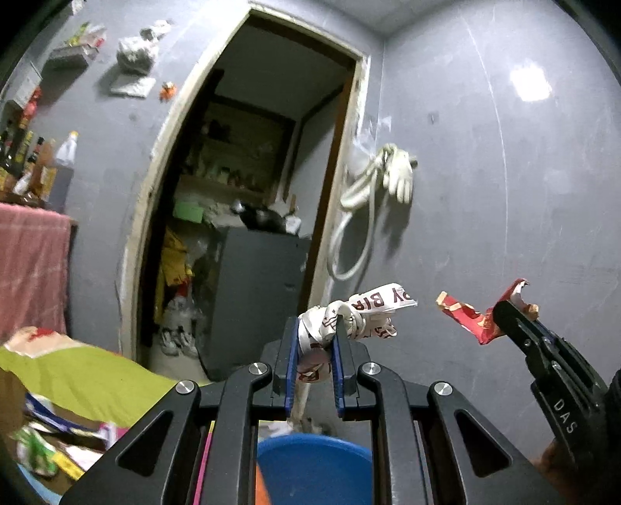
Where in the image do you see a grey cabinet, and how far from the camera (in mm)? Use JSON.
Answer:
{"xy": [255, 295], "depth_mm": 1177}

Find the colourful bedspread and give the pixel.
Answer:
(78, 373)

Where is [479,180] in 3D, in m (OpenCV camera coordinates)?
(0.482, -0.235, 0.528)

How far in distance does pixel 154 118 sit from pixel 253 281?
872 millimetres

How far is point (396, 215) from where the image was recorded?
2.675ft

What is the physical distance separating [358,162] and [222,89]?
5.489 feet

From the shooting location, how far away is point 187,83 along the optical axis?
1.926ft

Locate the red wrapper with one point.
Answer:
(470, 318)

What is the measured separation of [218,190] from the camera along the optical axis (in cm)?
186.2

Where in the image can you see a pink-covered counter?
(27, 264)

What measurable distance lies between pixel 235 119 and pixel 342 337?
7.663ft

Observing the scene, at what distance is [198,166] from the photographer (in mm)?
1744

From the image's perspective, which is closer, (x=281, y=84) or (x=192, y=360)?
(x=192, y=360)

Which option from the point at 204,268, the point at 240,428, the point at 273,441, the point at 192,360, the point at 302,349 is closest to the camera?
the point at 240,428

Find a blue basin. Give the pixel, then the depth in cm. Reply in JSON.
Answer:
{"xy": [310, 462], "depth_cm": 36.8}

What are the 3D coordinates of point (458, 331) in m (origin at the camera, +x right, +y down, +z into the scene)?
(0.392, 0.184, 0.528)

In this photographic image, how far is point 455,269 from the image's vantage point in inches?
22.76

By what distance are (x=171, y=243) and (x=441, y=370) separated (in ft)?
5.460

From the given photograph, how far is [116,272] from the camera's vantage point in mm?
563

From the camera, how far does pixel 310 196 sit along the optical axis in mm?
1555

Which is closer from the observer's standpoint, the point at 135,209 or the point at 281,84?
the point at 135,209

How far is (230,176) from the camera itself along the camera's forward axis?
1.906 meters
